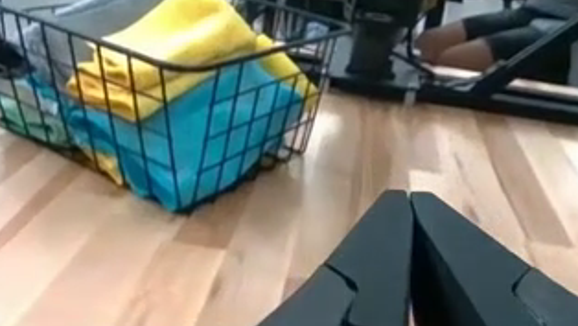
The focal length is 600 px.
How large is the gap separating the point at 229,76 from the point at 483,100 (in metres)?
0.44

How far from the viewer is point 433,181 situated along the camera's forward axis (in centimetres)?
56.5

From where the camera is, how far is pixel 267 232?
46.1 centimetres

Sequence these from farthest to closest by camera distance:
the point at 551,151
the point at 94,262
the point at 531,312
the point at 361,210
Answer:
the point at 551,151, the point at 361,210, the point at 94,262, the point at 531,312

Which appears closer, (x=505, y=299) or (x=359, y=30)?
(x=505, y=299)

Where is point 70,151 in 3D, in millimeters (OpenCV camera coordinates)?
(-183, -11, 534)

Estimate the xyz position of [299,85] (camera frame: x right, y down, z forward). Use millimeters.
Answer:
(11, -72, 552)

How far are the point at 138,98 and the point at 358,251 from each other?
15.07 inches

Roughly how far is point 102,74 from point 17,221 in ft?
0.39

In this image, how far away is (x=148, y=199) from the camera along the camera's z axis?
1.604ft

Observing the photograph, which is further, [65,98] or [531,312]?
[65,98]

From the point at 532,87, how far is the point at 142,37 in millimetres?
573

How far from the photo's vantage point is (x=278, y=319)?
6.3 centimetres

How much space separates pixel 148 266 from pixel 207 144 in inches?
3.82

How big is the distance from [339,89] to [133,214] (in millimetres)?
386

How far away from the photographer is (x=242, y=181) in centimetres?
53.0

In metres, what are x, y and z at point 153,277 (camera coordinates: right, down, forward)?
(-0.085, 0.072, 0.402)

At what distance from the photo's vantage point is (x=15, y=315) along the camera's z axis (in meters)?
0.36

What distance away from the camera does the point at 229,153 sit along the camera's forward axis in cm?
47.8

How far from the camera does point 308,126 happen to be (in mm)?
602

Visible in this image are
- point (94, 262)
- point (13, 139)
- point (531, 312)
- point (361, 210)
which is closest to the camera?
point (531, 312)

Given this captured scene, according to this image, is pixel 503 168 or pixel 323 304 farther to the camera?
pixel 503 168

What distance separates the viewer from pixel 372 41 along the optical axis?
75.9 centimetres
